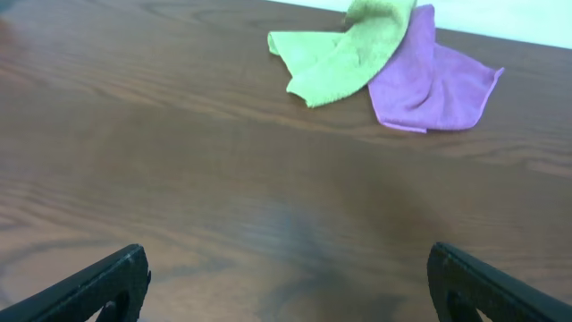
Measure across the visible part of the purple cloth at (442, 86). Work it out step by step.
Real span ~ 14.6 cm
Edge pixels: (393, 56), (482, 111)
Span in pixels = sqrt((482 - 393)**2 + (111 - 56)**2) = 105 px
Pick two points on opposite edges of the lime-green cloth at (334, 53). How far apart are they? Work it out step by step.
Real span ~ 18.5 cm
Edge pixels: (290, 71), (407, 26)
Span in pixels = sqrt((407 - 290)**2 + (71 - 26)**2) = 125 px
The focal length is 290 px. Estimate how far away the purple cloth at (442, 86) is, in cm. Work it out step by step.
Distance = focal length * real span / span in pixels = 290 * 14.6 / 105 = 40.3 cm
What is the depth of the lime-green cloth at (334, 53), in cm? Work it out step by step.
Distance = focal length * real span / span in pixels = 290 * 18.5 / 125 = 42.9 cm
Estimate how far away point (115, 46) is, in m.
0.45
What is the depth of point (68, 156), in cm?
31.5
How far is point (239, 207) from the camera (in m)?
0.30
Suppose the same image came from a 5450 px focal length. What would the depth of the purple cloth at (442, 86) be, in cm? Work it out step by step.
Distance = focal length * real span / span in pixels = 5450 * 14.6 / 105 = 757.8 cm
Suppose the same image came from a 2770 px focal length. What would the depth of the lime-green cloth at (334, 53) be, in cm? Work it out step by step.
Distance = focal length * real span / span in pixels = 2770 * 18.5 / 125 = 410.0 cm
